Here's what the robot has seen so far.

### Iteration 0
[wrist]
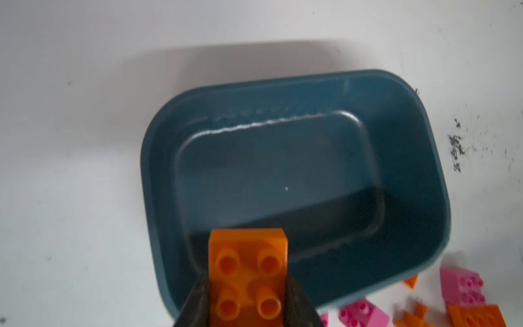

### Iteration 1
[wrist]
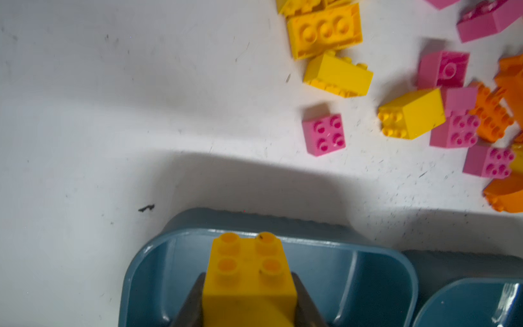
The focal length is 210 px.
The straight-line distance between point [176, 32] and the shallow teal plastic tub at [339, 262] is 27.7 centimeters.
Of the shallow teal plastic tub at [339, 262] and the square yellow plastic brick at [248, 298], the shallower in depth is the square yellow plastic brick.
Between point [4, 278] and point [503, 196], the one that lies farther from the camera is point [503, 196].
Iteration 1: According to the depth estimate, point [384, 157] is 24.5 centimeters from the camera.
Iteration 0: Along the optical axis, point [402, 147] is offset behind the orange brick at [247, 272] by 14.3 centimeters.
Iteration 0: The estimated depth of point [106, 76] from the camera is 19.3 centimeters.
